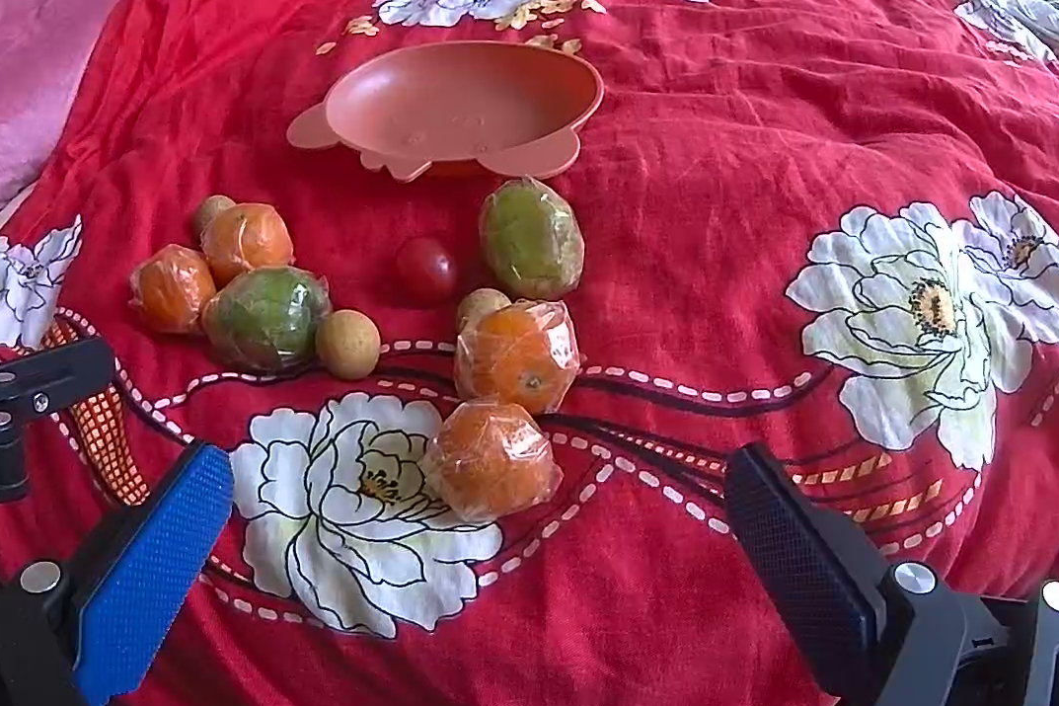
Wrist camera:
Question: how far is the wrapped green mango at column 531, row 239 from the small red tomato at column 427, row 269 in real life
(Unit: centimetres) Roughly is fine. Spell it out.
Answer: four centimetres

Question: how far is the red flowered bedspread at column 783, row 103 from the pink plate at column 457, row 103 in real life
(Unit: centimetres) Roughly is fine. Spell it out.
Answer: twenty centimetres

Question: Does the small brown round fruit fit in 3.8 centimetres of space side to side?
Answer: yes

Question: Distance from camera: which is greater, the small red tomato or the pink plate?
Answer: the pink plate

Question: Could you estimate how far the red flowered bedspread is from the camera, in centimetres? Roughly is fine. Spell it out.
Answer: thirty-two centimetres

